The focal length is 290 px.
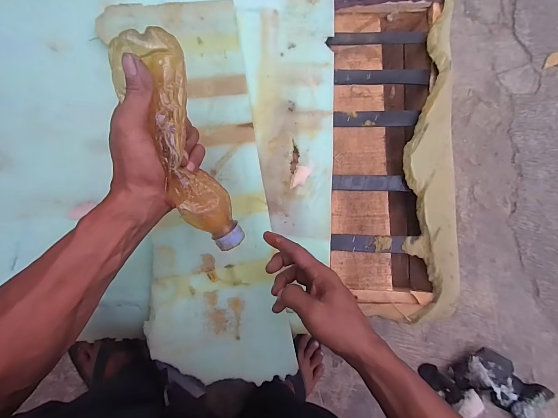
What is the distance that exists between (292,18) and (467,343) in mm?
766

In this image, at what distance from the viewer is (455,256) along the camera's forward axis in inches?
18.25

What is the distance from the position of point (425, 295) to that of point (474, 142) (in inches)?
18.50

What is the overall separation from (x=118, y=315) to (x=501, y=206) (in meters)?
0.85

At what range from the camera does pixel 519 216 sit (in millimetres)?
721

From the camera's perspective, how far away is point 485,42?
76.4 centimetres

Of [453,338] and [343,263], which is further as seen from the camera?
[453,338]

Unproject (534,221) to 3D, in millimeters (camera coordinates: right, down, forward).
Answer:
(616, 30, 718)

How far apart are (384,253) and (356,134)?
212 mm

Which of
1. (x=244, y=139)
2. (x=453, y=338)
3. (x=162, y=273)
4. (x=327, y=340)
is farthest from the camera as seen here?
(x=453, y=338)

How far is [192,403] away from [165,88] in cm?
55.7

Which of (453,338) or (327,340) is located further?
(453,338)

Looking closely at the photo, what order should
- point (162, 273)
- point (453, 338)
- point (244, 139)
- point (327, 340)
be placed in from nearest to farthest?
point (327, 340), point (162, 273), point (244, 139), point (453, 338)

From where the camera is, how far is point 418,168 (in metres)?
0.47

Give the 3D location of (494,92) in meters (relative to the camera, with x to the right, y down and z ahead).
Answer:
(0.546, -0.297, 0.751)

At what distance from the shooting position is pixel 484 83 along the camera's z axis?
2.452 feet

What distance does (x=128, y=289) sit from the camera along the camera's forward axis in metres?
0.42

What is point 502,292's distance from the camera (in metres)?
0.69

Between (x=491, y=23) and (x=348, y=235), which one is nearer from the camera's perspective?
(x=348, y=235)

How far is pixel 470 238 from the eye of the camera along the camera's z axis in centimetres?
69.4

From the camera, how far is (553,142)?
2.469ft

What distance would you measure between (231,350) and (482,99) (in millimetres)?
818

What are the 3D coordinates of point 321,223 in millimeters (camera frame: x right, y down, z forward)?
(68, 23, 476)
